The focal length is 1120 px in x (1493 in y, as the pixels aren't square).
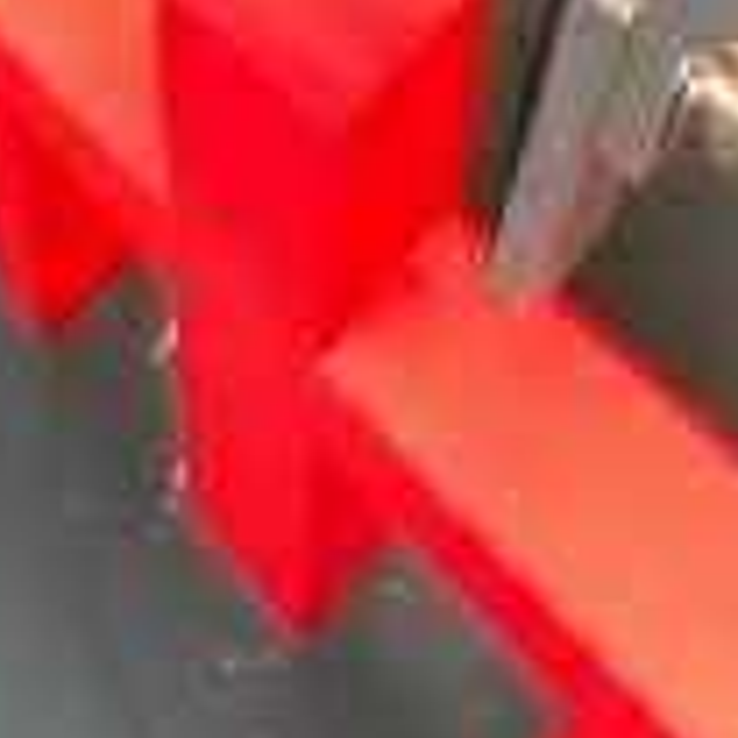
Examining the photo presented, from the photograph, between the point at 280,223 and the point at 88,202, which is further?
the point at 88,202

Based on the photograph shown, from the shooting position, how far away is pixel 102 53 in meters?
0.174

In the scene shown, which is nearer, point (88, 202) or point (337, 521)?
point (337, 521)

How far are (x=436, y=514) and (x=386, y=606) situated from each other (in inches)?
2.57

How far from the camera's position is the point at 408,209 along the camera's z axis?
6.05 inches

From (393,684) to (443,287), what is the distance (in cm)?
6.9

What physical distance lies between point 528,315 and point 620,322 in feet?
0.214

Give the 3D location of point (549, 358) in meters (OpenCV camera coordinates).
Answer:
(0.024, -0.001, 0.156)

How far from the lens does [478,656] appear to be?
0.211 m

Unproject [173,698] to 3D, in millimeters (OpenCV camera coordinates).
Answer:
(-35, 44, 201)

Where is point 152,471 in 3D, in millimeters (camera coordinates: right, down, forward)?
(-43, 15, 220)

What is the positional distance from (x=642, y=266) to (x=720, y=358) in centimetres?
1.8

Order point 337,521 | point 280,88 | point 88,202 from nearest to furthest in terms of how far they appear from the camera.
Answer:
point 280,88, point 337,521, point 88,202

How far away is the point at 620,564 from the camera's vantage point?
144mm

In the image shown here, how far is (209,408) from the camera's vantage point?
7.37 inches

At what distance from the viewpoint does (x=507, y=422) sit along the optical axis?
5.98 inches

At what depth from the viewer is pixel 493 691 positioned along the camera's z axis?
20.9cm

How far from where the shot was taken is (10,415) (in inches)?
8.74

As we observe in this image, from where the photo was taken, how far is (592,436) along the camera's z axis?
0.152m

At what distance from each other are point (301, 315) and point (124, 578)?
7.8cm

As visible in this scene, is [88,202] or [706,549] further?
[88,202]

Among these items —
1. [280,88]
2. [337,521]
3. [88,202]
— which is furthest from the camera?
[88,202]
